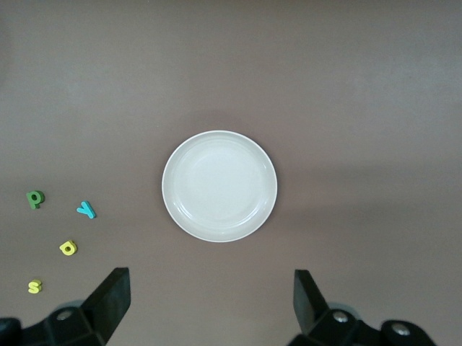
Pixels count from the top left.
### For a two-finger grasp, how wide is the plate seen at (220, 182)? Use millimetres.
198 millimeters.

